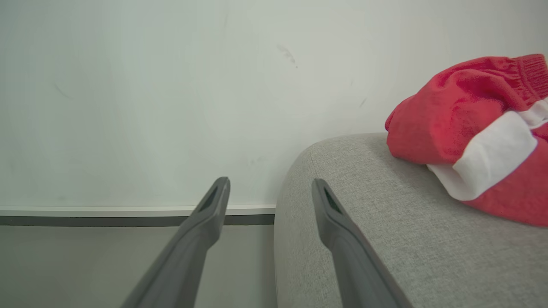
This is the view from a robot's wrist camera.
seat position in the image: (364, 214)
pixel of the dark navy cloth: not visible
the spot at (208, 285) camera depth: 44.7cm
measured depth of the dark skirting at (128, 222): 55.7cm
